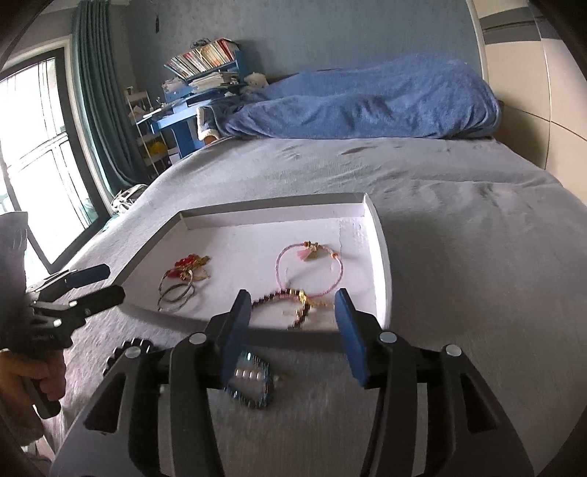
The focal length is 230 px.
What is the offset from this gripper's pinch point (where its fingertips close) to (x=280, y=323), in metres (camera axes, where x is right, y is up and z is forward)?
(-0.010, -0.034, 0.053)

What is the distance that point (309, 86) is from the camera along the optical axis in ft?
3.140

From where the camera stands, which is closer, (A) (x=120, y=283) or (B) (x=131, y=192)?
(A) (x=120, y=283)

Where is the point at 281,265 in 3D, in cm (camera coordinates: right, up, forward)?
(-1.0, -2.7, 24.2)

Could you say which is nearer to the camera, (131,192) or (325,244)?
(325,244)

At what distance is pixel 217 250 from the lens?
0.290m

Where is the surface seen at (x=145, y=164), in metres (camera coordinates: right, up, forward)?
(-1.394, 0.724, 1.749)

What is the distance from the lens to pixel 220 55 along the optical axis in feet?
3.932

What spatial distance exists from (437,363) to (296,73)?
1.831 meters

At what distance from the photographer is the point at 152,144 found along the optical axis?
1764 millimetres

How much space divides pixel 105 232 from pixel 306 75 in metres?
1.159

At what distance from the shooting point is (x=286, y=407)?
0.401 ft

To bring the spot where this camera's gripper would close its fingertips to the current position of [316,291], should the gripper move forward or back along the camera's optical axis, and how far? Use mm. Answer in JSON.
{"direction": "forward", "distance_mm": 75}

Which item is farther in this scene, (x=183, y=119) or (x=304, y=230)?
(x=183, y=119)

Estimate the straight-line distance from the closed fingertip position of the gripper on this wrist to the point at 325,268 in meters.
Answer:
0.104

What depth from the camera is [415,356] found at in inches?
2.62

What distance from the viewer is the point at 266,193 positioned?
0.423 m

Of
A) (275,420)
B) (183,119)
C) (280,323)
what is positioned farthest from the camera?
(183,119)

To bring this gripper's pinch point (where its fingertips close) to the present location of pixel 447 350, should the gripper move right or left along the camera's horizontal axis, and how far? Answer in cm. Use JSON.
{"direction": "right", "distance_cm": 6.1}

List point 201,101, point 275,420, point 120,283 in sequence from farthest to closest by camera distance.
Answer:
point 201,101 → point 120,283 → point 275,420

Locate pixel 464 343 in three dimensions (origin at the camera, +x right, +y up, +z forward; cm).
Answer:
(13.6, -8.1, 12.4)

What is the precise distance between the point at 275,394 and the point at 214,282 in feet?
0.475

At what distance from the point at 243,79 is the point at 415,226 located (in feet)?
5.529

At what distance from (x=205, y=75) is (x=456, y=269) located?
1901 mm

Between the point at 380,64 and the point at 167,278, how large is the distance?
4.287 ft

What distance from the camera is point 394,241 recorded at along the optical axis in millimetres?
243

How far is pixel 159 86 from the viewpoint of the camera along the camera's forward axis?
1.483m
